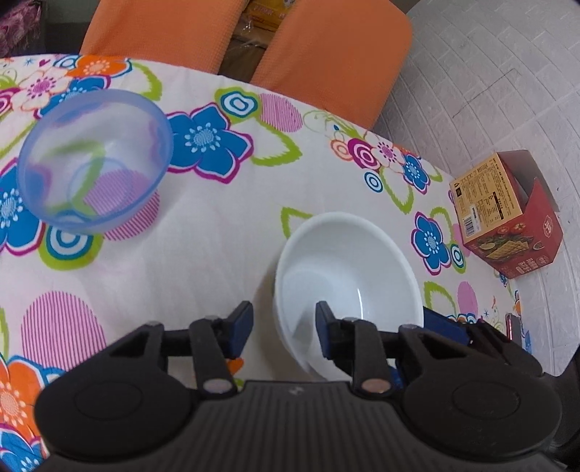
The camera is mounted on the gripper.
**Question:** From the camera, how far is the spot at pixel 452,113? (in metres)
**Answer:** roughly 0.625 metres

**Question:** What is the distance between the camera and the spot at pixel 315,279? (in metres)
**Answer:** roughly 0.177 metres

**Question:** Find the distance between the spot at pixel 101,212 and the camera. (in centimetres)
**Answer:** roughly 13.9 centimetres

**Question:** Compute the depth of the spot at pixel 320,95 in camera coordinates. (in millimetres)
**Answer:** roughly 656 millimetres

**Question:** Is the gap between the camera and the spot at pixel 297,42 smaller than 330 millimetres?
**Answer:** nope

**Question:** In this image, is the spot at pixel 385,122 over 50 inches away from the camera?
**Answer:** nope

